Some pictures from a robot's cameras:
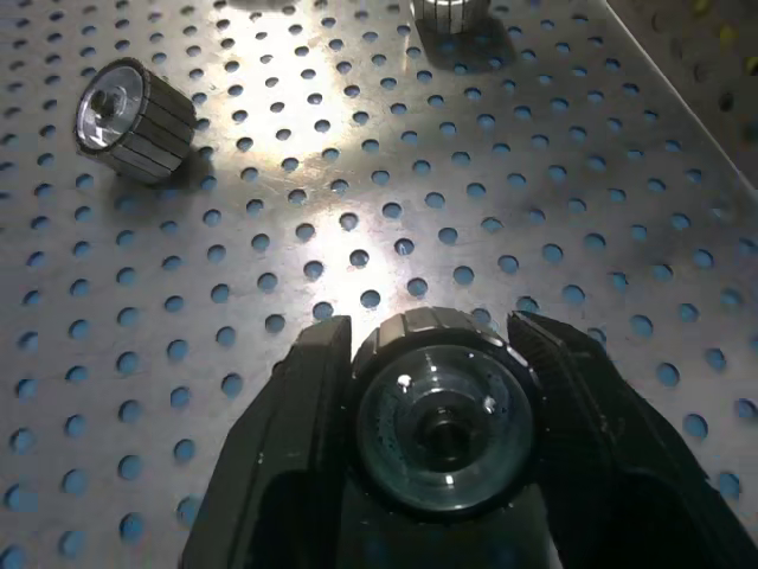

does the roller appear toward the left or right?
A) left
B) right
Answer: A
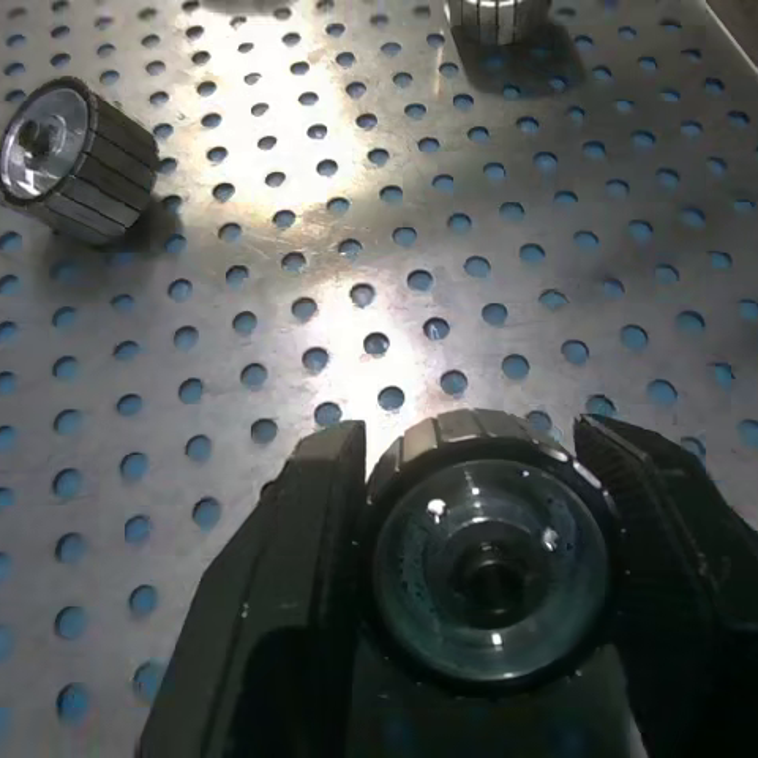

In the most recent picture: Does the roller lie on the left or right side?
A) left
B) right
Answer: A
